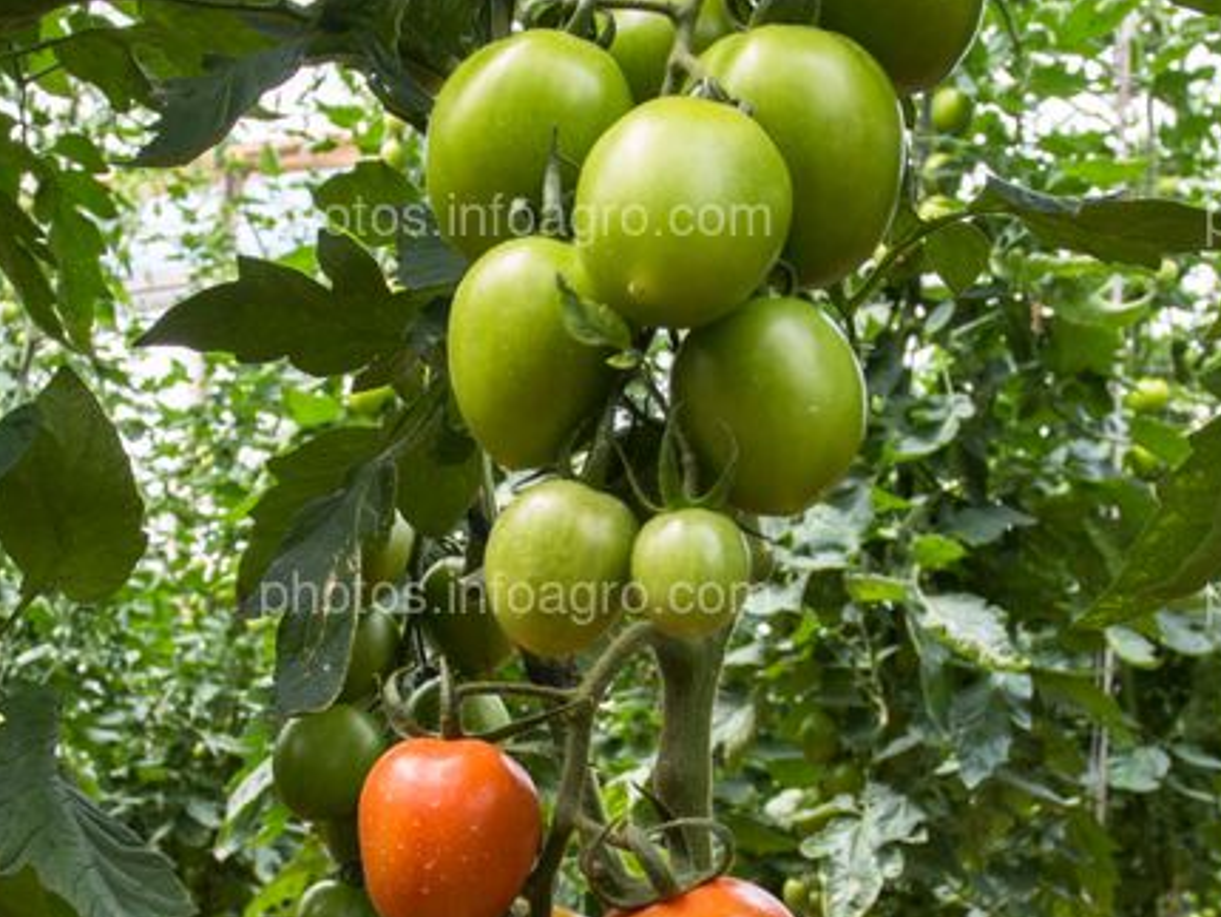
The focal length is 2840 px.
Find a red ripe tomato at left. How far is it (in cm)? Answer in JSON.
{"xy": [447, 838], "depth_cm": 85.3}
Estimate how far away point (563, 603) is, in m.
0.79
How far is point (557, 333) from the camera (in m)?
0.79
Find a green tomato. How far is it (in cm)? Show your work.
Location: (822, 140)
Edge pixels: (779, 24), (864, 262)
Size in the image = √((864 - 779)² + (262 - 24)²) = 253 px
Real size ≈ 7.2 cm
Depth = focal length × real size / size in the image = 2840 × 7.2 / 253 = 80.8 cm
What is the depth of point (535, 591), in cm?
79.2
